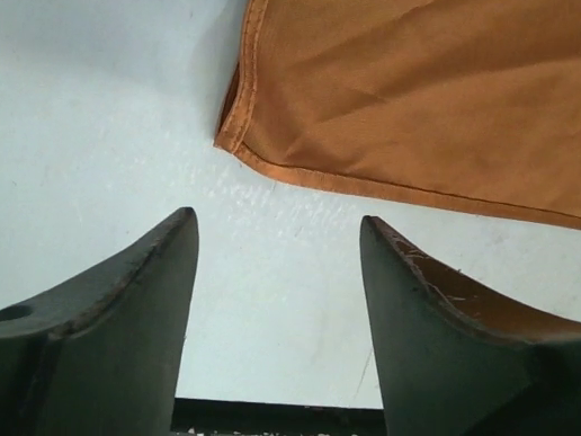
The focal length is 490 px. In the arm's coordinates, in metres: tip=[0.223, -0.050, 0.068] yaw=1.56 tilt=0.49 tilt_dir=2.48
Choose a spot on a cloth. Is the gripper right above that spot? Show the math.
Cloth: pixel (498, 59)
Where the gripper would land: (233, 147)
Offset right in the image ≈ 0.124 m
Offset up in the image ≈ 0.024 m
Image right, in the arm's axes = (cos(yaw), sin(yaw)) = (cos(1.56), sin(1.56)) = (0.011, 1.000)
Image up, in the arm's axes = (-sin(yaw), cos(yaw)) = (-1.000, 0.011)
Move = offset right × image right + offset up × image up = 0.124 × (0.011, 1.000) + 0.024 × (-1.000, 0.011) = (-0.023, 0.124) m
Target = tip + move = (0.223, -0.050) + (-0.023, 0.124) = (0.200, 0.074) m
Length of the move = √((-0.023)² + 0.124²) = 0.126 m
Lined up (within 0.02 m)? 0.126 ≥ 0.02, so no
